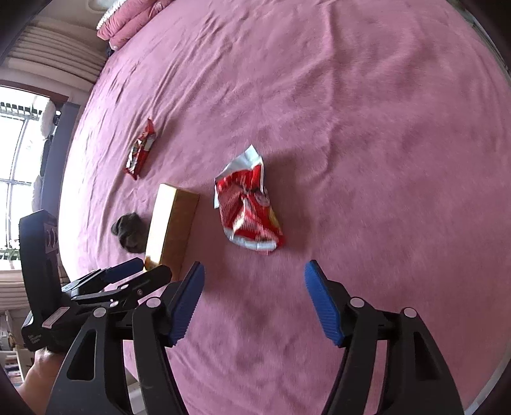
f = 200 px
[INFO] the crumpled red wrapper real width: 48 millimeters
